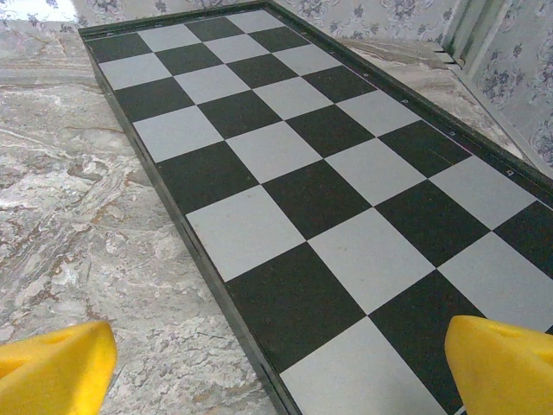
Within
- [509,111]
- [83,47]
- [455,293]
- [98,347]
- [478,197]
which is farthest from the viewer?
[509,111]

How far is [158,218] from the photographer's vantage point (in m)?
0.202

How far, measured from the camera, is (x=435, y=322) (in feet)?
0.445

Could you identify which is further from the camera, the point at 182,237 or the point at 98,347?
the point at 182,237

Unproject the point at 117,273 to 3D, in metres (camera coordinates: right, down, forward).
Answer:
(-0.084, 0.035, 0.177)

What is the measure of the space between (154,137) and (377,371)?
16.2 centimetres

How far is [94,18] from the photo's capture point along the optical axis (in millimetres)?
370

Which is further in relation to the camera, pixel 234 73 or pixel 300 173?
pixel 234 73

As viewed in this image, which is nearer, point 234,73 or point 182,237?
point 182,237

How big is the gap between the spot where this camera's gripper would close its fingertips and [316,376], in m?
0.039

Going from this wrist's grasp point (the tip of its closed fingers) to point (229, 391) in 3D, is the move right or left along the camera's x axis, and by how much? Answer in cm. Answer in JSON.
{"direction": "left", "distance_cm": 2.2}

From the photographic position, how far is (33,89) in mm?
276

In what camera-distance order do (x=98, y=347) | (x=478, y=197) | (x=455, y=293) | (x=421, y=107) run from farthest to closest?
1. (x=421, y=107)
2. (x=478, y=197)
3. (x=455, y=293)
4. (x=98, y=347)

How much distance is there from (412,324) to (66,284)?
16.7 centimetres

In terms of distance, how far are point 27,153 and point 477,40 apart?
48.3 centimetres

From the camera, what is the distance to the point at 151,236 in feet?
0.635

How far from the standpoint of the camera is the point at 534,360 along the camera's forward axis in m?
0.067

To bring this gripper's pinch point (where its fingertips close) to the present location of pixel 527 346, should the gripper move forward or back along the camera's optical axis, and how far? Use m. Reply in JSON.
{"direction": "back", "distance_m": 0.021}

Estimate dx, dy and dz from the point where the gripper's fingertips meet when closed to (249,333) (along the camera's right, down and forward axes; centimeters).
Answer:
(-1.2, 1.3, 3.6)

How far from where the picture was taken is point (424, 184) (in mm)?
183

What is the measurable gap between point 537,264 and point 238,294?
5.41 inches

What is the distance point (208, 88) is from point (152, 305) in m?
0.142

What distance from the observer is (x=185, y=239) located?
18.9 cm

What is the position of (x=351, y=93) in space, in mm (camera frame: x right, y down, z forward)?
(51, -80, 236)

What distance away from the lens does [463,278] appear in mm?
148

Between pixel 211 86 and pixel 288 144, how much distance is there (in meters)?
0.075

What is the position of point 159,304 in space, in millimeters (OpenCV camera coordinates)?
(-59, 48, 167)
